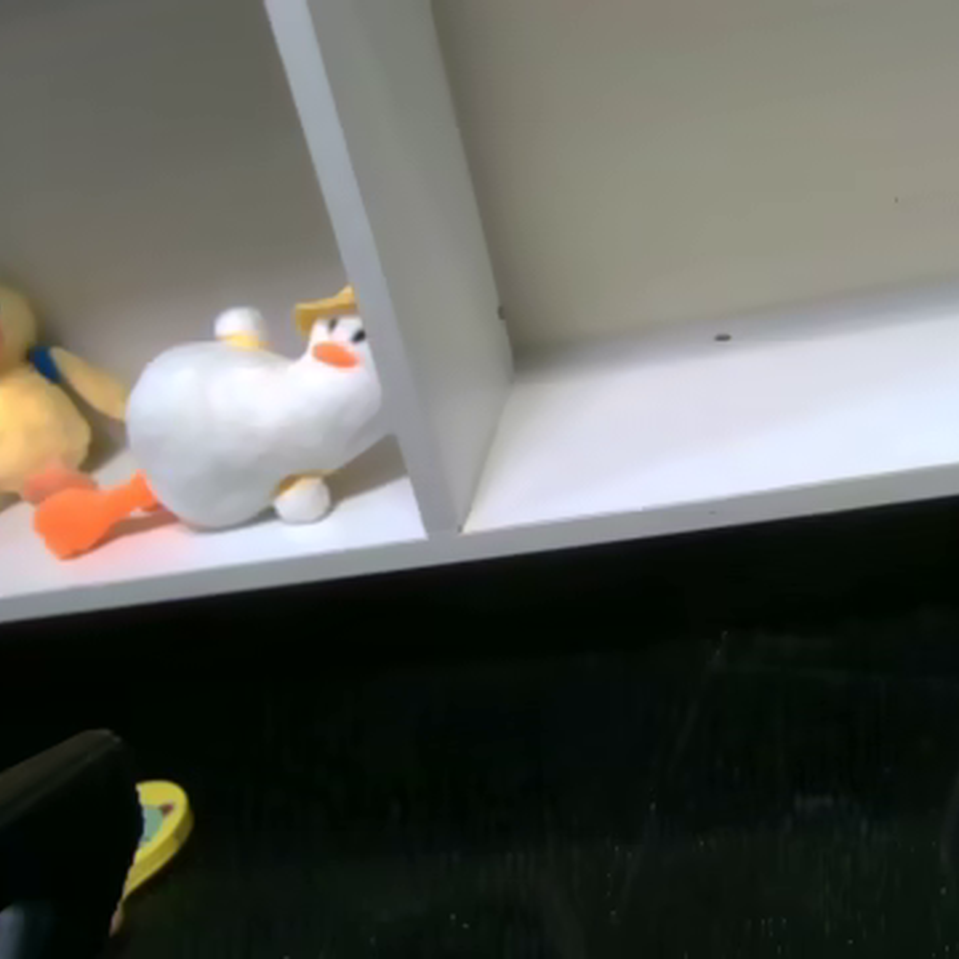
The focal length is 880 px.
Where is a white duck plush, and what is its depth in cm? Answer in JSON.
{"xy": [251, 422], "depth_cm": 33.4}
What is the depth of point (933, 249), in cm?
45.2
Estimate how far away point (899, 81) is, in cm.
41.5
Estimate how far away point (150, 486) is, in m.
0.354
